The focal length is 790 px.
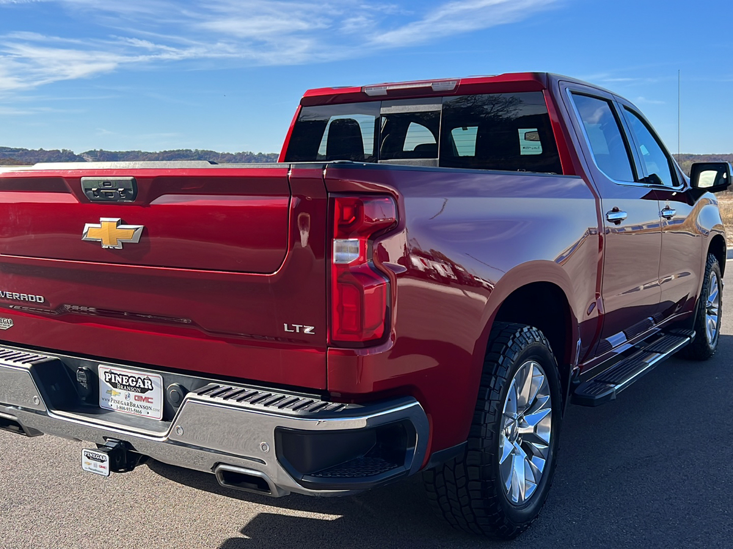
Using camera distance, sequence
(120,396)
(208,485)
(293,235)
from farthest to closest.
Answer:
(208,485) > (120,396) > (293,235)

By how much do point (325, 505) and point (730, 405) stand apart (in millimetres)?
3174

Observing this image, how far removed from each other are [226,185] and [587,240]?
205 cm

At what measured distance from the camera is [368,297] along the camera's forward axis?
2600 millimetres

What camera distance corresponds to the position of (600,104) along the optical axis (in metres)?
4.82

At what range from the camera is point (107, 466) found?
3.00 m

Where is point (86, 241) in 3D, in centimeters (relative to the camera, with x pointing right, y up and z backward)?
(-109, 13, -307)

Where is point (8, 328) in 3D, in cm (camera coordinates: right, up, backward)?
(-156, -24, -346)

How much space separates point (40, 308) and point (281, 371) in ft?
4.05

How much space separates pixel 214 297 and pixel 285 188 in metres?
0.50

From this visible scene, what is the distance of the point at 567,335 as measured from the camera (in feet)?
13.0

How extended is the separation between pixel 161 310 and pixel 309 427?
801 millimetres

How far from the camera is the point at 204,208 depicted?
9.12ft

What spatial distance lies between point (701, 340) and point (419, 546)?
4190 mm

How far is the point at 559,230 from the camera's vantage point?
3713 millimetres

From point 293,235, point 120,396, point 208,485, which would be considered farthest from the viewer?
point 208,485

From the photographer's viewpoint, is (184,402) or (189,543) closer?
(184,402)

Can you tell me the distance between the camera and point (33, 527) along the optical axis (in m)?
3.47

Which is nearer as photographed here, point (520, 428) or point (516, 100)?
point (520, 428)

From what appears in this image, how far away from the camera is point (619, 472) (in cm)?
415

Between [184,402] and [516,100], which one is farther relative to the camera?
[516,100]

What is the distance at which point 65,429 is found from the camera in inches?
123

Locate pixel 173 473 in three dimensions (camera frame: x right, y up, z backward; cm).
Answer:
(-101, -104, -413)
